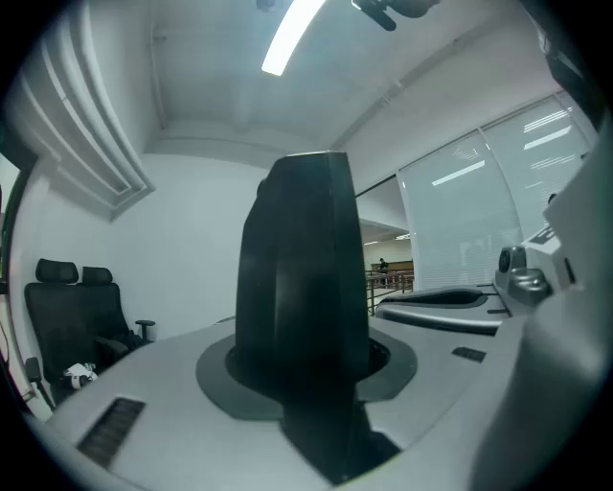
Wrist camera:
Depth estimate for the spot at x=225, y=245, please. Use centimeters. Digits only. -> 141
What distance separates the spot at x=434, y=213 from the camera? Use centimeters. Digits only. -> 111
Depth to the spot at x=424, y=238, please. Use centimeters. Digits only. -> 119
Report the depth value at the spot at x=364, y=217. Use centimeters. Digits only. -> 268
